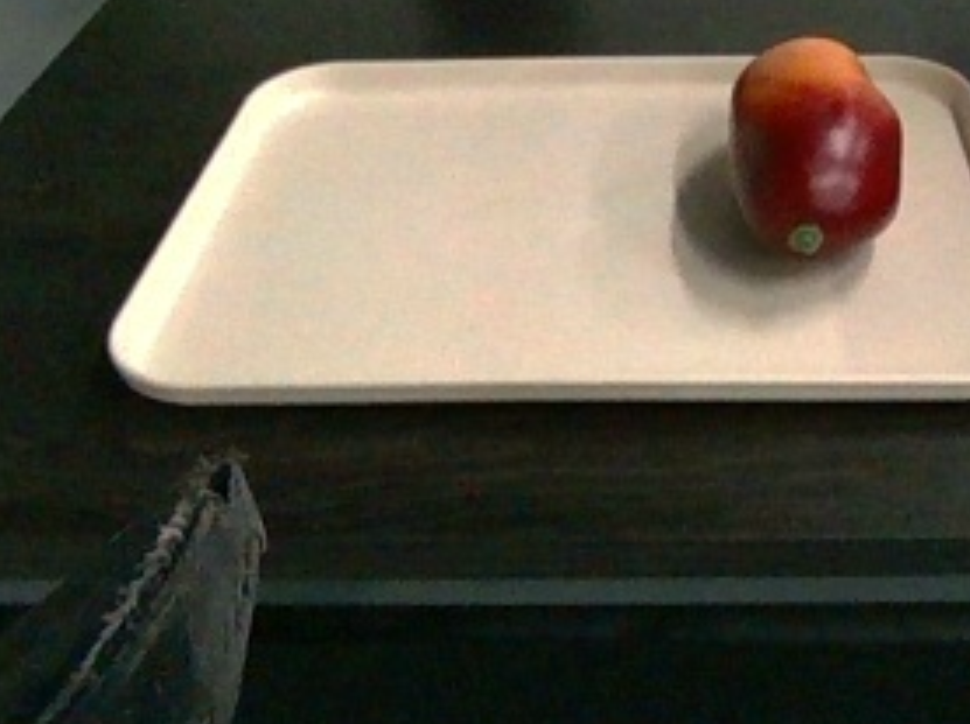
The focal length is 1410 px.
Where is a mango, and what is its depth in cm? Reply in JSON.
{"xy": [810, 145], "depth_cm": 46.6}
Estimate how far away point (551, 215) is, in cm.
52.4
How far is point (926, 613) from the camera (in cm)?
38.9
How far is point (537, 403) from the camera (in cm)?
43.6
